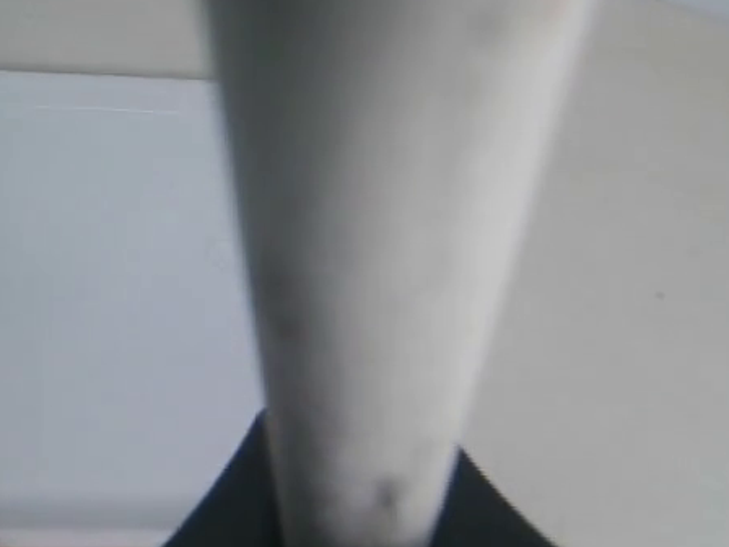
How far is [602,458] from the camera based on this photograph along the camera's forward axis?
356 mm

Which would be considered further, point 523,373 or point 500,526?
point 523,373

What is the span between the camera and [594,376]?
363 mm

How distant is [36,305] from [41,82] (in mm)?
102

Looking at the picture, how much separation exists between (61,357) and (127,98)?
120mm

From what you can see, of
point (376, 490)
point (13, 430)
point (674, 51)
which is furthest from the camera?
point (674, 51)

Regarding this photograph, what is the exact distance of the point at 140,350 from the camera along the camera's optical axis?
34.1cm

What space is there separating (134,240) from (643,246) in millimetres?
232

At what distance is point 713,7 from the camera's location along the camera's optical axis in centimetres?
39.4

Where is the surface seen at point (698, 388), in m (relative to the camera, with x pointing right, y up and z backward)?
(0.148, -0.051, -0.367)

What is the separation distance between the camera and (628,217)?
381 mm

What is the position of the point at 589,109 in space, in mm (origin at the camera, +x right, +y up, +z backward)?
(108, 79, -390)

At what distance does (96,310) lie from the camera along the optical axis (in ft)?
1.124

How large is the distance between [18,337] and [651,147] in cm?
30.1

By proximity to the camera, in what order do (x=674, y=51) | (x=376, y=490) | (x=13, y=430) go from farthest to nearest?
(x=674, y=51) > (x=13, y=430) > (x=376, y=490)

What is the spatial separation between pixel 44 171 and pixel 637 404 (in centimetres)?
28.2

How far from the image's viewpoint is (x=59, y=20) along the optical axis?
371mm

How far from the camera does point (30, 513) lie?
324 mm

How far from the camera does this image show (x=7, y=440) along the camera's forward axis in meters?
0.328

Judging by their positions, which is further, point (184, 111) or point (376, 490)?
point (184, 111)

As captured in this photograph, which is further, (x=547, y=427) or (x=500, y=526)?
(x=547, y=427)

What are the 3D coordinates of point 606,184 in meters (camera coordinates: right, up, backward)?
(0.114, 0.042, -0.383)

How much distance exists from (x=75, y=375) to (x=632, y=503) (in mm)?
243
